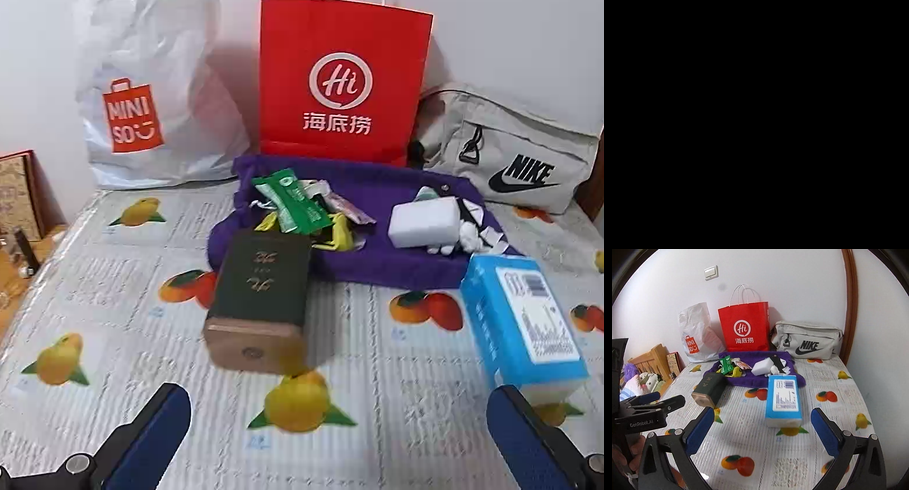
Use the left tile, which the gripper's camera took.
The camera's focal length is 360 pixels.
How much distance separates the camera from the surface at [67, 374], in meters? 0.28 m
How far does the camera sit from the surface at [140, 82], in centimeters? 38 cm
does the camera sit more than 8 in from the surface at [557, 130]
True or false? true
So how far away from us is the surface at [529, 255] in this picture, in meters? 0.45 m
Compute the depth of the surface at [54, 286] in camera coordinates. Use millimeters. 363 mm
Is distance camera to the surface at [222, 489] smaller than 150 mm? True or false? false
